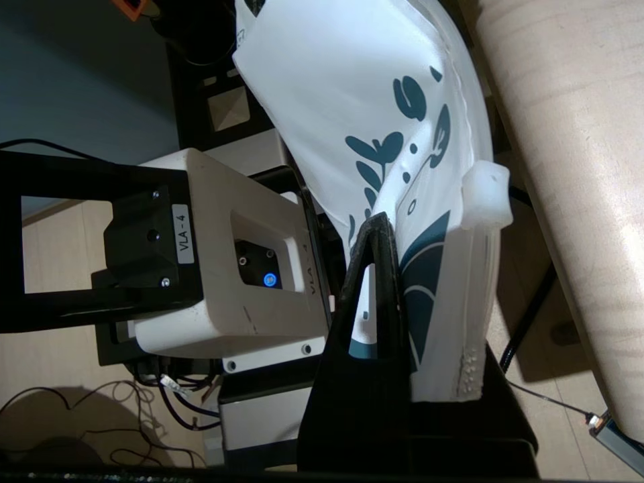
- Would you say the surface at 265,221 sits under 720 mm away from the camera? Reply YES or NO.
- YES.
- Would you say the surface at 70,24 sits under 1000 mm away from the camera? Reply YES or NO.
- YES.
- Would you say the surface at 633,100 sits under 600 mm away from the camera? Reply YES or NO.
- YES.
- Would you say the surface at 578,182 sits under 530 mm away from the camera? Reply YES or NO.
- YES.
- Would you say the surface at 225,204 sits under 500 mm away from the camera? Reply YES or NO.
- YES.
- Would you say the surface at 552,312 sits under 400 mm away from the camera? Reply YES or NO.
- NO.
